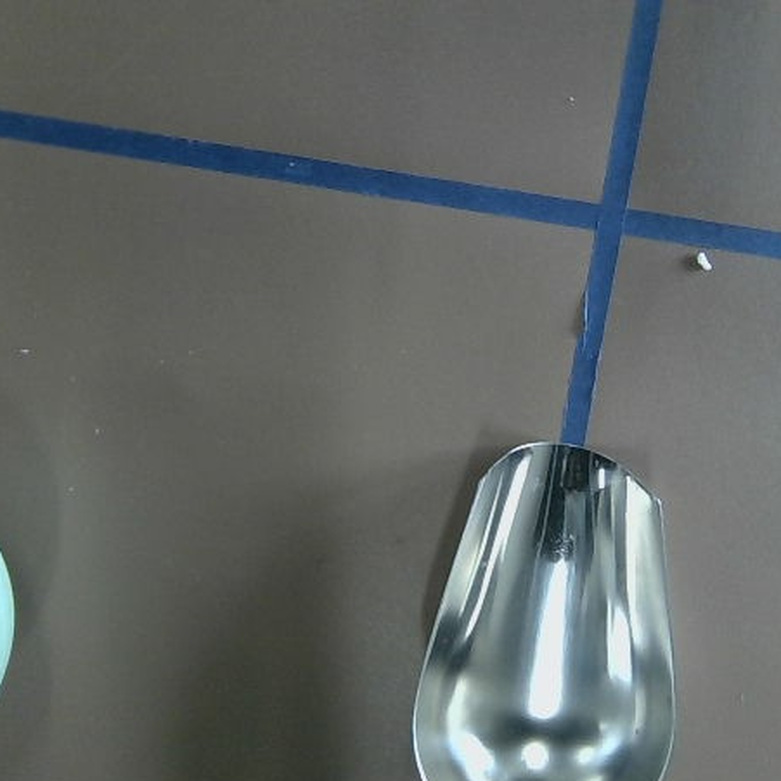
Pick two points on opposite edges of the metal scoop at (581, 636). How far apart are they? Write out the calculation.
Physical size ≈ 9.4 cm
Opposite edges: (430, 636), (671, 636)
Size in the image = 671 - 430 = 241 px
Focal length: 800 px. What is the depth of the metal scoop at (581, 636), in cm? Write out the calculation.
Depth = focal length · physical size / size in the image = 800 · 9.4 / 241 = 31.2 cm
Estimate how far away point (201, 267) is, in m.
0.30
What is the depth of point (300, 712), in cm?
32.8
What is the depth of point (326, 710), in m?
0.33
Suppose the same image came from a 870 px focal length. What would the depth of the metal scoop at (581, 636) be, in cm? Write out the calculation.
Depth = focal length · physical size / size in the image = 870 · 9.4 / 241 = 33.9 cm
